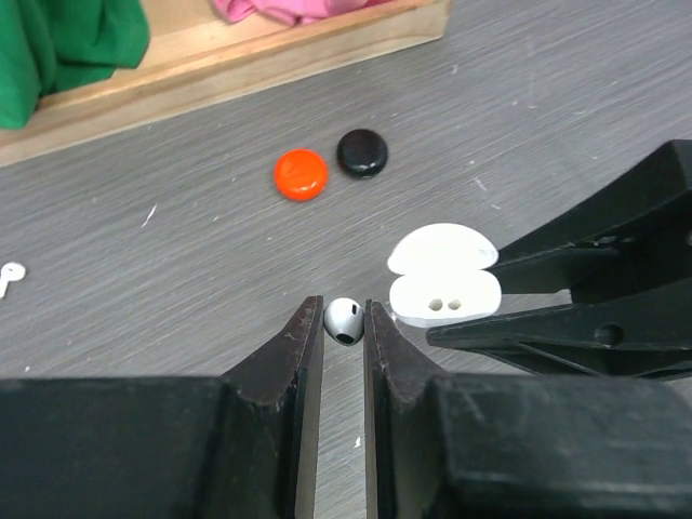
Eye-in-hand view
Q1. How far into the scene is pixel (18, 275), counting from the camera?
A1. 362 millimeters

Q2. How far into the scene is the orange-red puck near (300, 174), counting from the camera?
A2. 382 millimeters

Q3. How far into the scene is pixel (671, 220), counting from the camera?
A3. 156 millimeters

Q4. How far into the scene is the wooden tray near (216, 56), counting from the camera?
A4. 380 millimeters

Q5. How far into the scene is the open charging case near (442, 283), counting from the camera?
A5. 188 millimeters

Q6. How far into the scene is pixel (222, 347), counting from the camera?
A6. 352 millimeters

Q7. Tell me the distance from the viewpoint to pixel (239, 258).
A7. 376 millimeters

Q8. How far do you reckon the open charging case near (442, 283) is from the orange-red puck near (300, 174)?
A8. 229 millimeters

